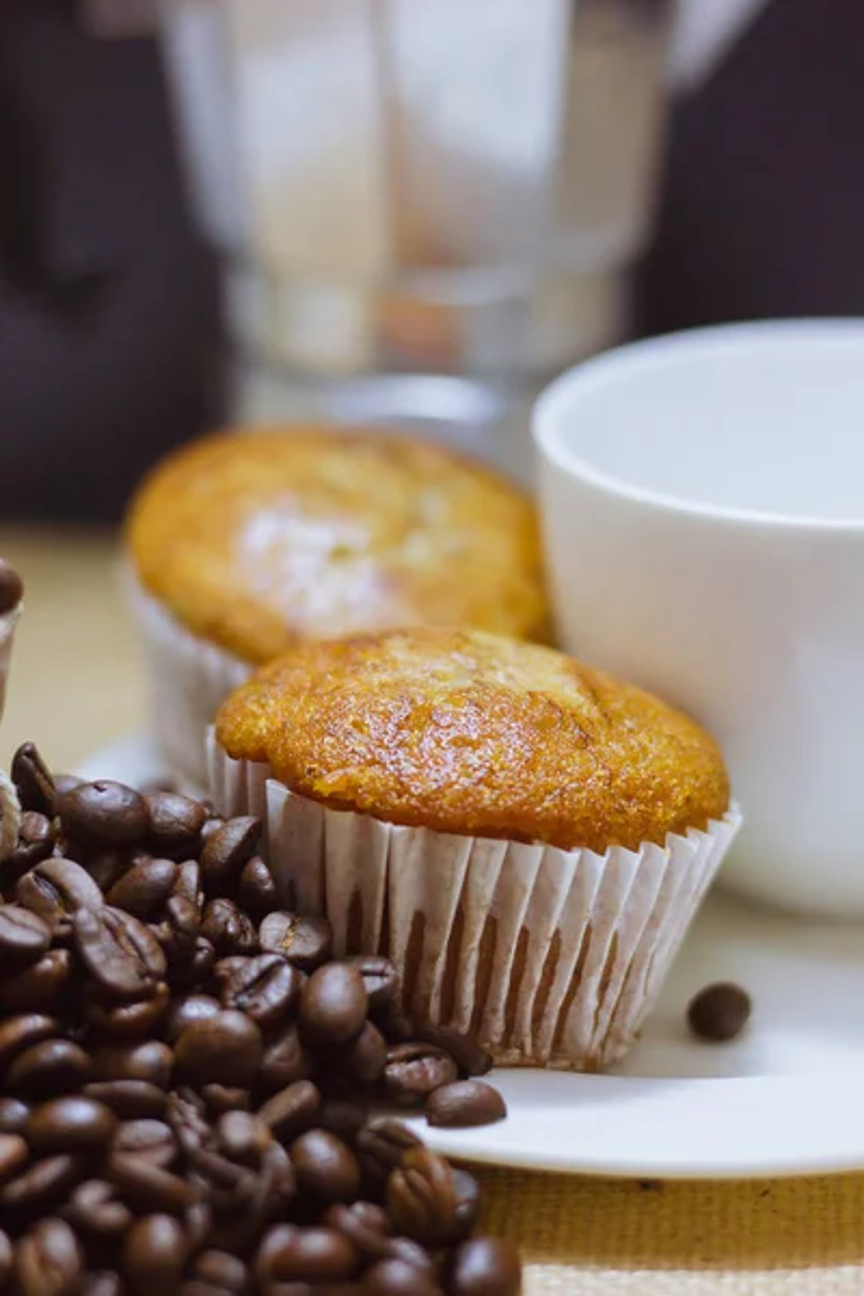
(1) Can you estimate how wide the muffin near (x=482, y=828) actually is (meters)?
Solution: I'd put it at 0.064 meters.
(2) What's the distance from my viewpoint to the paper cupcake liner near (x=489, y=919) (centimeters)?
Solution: 32.3 centimeters.
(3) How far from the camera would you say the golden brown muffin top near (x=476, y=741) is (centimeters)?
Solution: The camera is 32.2 centimeters from the golden brown muffin top near (x=476, y=741).
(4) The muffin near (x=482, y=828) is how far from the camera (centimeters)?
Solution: The depth is 31.7 centimeters.
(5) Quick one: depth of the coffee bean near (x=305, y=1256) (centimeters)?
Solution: Around 28.5 centimeters.
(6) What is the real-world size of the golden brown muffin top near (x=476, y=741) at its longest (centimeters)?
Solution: That's around 6.4 centimeters.
